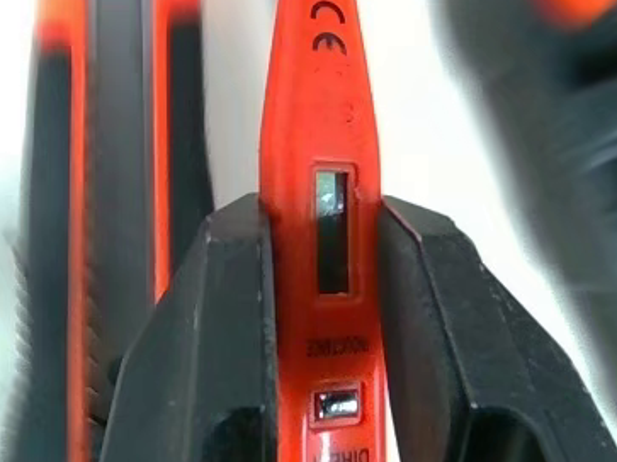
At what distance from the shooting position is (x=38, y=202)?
0.390 ft

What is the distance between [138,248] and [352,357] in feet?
0.157

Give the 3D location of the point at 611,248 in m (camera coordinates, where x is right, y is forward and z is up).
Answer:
(0.054, 0.125, -0.003)

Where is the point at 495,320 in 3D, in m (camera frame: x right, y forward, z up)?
(0.019, 0.071, -0.009)

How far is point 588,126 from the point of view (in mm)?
131

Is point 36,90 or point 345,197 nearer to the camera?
point 345,197

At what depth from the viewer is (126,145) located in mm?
122

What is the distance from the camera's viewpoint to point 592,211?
0.125 m

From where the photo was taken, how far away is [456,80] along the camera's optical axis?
143mm

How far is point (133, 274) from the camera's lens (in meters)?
0.120

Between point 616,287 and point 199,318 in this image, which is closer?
point 199,318

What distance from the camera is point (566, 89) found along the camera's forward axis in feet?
0.423

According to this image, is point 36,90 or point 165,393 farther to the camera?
point 36,90

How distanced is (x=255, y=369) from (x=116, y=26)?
0.086 metres

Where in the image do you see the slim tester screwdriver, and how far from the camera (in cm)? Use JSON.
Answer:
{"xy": [322, 201], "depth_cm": 9.2}

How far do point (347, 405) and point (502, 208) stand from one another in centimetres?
6.7

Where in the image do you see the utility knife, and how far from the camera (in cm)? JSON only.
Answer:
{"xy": [102, 214], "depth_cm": 12.0}

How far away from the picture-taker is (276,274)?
90 mm

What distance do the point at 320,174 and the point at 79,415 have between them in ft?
0.203
